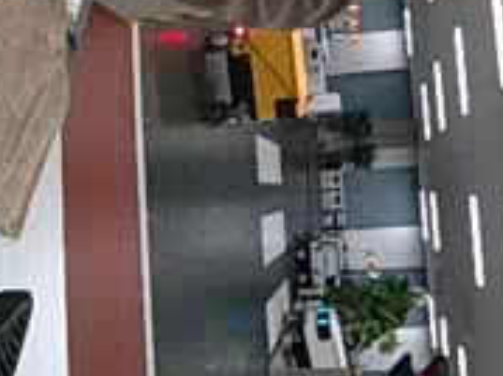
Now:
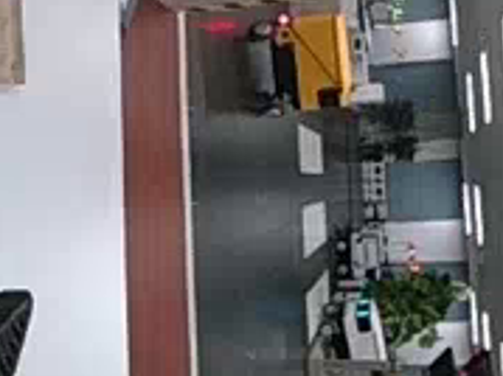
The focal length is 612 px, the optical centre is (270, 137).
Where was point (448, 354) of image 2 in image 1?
[407, 360]
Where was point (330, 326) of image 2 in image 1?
[290, 335]
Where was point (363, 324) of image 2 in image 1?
[324, 332]
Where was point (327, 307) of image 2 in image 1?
[287, 315]
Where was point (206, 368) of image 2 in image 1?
out of view
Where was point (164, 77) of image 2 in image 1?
[118, 88]
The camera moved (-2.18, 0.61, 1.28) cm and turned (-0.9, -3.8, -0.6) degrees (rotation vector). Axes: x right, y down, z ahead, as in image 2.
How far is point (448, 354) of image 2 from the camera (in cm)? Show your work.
Same point in image 1: (407, 360)
Lens distortion: small
Without the rotation = (407, 360) rotated by (0.9, 3.8, 0.6) degrees = (447, 355)
Shift in x = 447 - 448 = -1 px, too small to triangulate
Estimated depth ~ 643.1 cm
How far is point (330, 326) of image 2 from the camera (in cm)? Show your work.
Same point in image 1: (290, 335)
Lens distortion: small
Without the rotation = (290, 335) rotated by (0.9, 3.8, 0.6) degrees = (329, 326)
Shift in x = 329 - 330 = -1 px, too small to triangulate
Estimated depth ~ 753.9 cm
